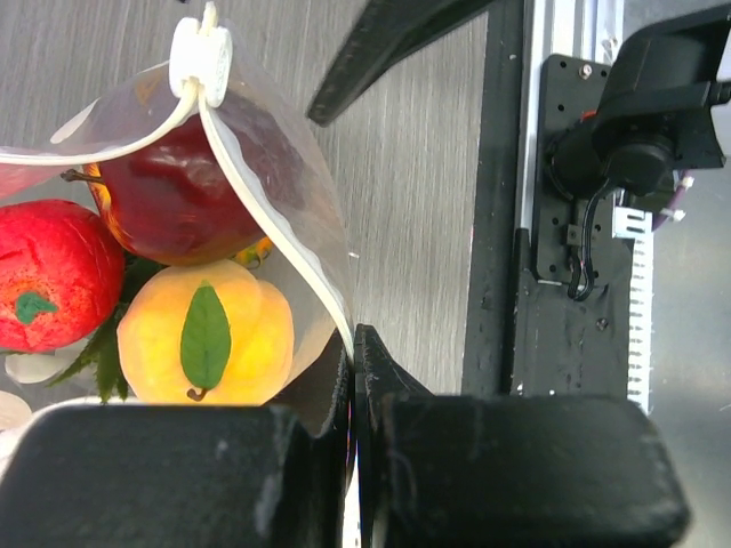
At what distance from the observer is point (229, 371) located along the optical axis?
17.8 centimetres

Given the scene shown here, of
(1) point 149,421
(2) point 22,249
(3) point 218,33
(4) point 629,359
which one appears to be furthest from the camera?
(4) point 629,359

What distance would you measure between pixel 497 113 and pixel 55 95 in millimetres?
348

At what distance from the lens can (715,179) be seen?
0.42 m

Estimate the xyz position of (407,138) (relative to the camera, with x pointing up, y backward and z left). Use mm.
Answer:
(112, -364, -33)

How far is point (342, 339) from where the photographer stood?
12.6 centimetres

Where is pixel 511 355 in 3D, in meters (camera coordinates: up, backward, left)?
(-0.065, -0.366, -0.118)

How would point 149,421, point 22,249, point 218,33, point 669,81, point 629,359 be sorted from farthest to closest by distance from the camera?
point 629,359 → point 669,81 → point 22,249 → point 218,33 → point 149,421

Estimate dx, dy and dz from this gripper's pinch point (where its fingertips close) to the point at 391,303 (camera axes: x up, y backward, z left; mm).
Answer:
(-2, -199, -22)

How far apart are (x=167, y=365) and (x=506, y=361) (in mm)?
277

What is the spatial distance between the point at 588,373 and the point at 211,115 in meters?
0.37

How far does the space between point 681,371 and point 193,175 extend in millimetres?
432

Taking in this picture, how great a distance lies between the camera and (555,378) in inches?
14.41

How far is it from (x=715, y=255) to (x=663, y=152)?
0.22 meters

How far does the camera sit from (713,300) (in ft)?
1.33

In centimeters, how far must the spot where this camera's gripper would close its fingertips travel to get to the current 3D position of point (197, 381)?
7.0

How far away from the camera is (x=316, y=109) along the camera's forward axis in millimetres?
123

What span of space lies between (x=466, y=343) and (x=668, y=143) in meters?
0.20

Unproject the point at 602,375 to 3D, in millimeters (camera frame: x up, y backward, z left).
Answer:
(-82, -371, -197)

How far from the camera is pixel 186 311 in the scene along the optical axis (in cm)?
17.5

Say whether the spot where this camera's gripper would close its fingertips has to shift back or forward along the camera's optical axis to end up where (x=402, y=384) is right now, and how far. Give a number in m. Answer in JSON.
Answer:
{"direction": "back", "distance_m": 0.056}

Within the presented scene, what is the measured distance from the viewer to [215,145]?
9.5 cm

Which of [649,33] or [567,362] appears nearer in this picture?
[649,33]

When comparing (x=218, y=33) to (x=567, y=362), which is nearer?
(x=218, y=33)

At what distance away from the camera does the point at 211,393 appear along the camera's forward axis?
17.7 cm

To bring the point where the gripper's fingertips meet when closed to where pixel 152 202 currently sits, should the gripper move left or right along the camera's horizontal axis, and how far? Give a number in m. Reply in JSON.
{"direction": "left", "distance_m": 0.069}
